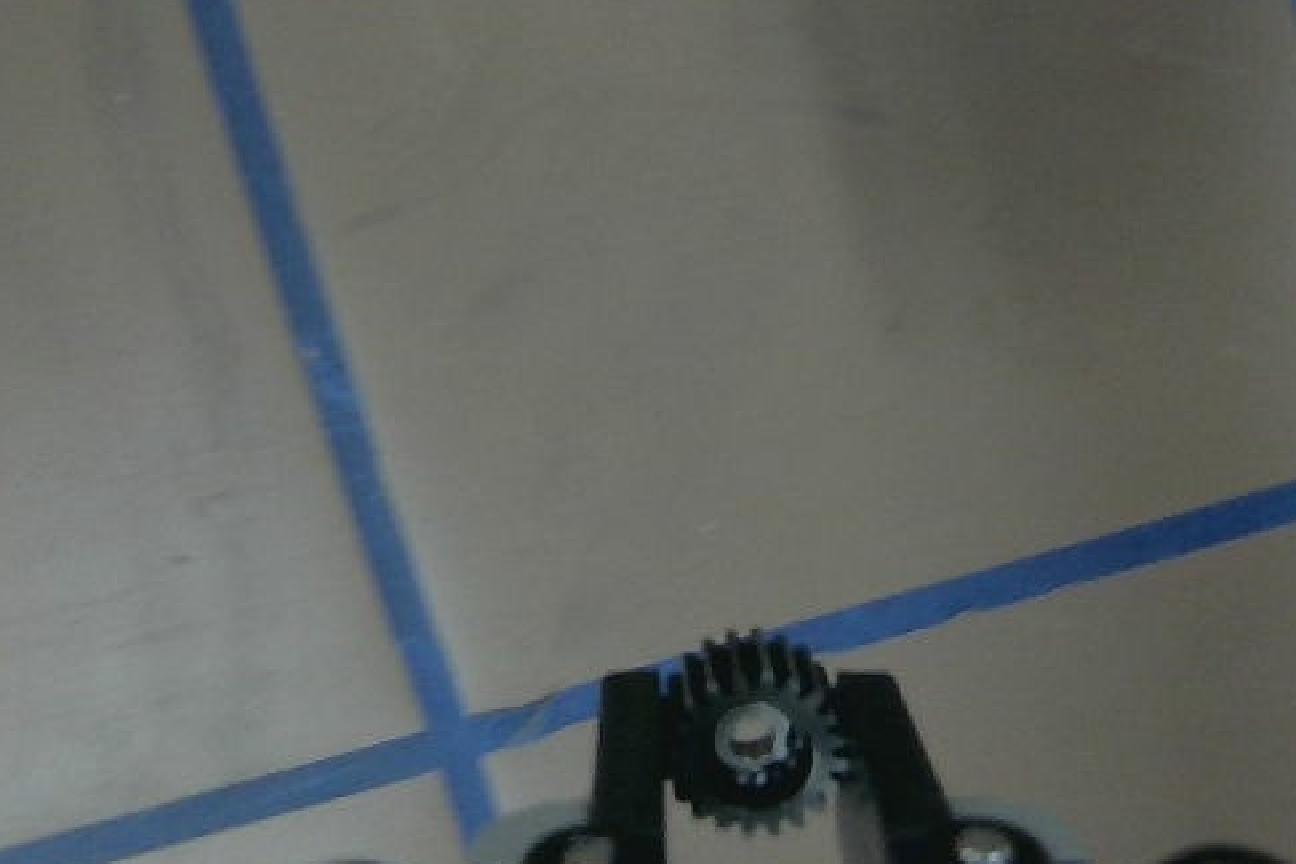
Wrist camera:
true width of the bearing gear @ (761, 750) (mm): 18
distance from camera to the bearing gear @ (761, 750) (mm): 139
